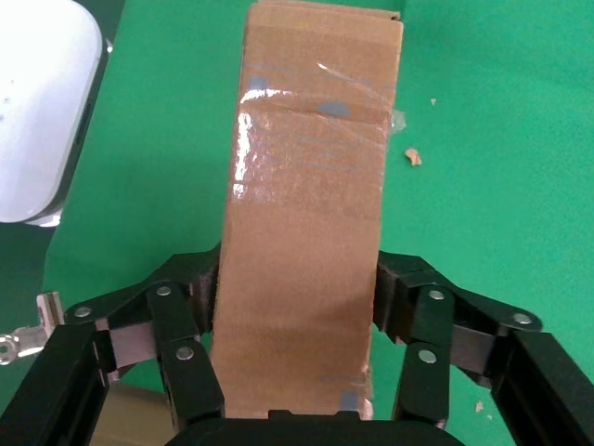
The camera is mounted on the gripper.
1. Estimate how far from the lens pixel (468, 249) is. [m] Tell me briefly.
I'd say 0.384 m.
2. How much further from the camera does pixel (576, 309) appear to be than pixel (565, 395) (m)? Tell me briefly.
Something like 0.297 m.
3. Tell me the distance from the viewpoint to pixel (343, 84). [m] Tell me briefly.
It's 0.127 m away.
4. Is pixel (325, 171) nearer to the camera than pixel (159, 53), or the other way round? Tell me briefly.
Pixel (325, 171) is in front.
